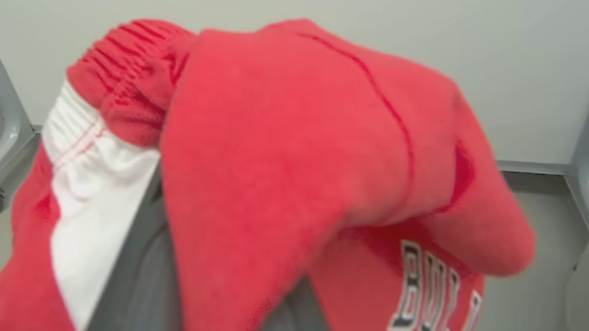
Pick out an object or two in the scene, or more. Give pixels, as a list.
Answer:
- cloth (292,129)

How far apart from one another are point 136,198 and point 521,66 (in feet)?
2.097

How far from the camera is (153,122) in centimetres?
8.8

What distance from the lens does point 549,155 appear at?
0.718m

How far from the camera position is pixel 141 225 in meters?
0.074

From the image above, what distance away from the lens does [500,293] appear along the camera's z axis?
2.191 ft

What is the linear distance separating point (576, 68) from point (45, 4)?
74.7cm

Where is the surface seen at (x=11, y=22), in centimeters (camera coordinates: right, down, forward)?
(-47.0, -23.6, 68.4)

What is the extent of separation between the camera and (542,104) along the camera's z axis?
0.663 m

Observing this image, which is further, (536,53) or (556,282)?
(556,282)

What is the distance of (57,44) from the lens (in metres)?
0.702

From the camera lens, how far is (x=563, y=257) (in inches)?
27.75

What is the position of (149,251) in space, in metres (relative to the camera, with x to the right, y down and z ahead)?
(-0.022, 0.013, 0.071)

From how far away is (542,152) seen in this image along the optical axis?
717 mm

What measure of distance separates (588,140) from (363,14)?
0.351 metres

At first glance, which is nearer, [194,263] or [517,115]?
[194,263]

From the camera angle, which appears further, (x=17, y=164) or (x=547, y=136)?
(x=17, y=164)

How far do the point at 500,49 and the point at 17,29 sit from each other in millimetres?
726
